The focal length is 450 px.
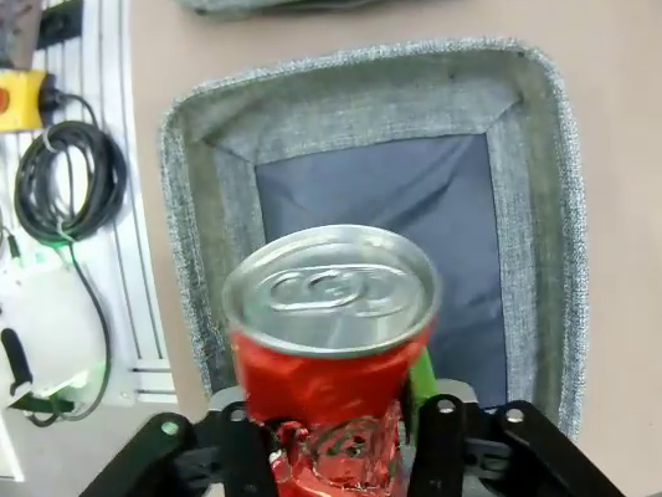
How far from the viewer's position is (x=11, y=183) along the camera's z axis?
0.488 m

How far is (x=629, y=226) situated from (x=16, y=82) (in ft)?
2.067

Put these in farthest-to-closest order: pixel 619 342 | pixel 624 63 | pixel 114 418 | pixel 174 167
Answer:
pixel 114 418, pixel 619 342, pixel 624 63, pixel 174 167

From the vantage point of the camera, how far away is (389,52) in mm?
209

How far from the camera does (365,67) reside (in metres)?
0.234

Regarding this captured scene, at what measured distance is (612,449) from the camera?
0.317 meters

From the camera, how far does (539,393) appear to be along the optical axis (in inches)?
11.52

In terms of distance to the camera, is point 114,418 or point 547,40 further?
point 114,418

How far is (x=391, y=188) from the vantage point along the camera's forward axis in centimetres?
29.9

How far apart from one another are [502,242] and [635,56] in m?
0.185

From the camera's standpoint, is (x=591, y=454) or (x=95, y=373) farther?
(x=95, y=373)

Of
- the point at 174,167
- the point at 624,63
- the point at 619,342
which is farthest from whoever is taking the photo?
the point at 619,342

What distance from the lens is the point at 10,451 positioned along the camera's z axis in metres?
0.511

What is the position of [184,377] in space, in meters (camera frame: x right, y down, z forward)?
(-0.121, 0.106, 0.350)

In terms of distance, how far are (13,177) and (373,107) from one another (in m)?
0.491

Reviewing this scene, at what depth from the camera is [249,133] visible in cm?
29.3

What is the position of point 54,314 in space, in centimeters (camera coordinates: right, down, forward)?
(-29.8, 7.2, 42.0)

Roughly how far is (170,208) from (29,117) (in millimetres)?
349

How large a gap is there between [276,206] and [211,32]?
142 mm

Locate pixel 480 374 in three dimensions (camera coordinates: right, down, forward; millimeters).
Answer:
(108, 92, 308)

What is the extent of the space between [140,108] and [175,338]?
185 millimetres

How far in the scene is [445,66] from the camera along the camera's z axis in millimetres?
247

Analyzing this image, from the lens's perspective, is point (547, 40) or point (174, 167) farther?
point (547, 40)
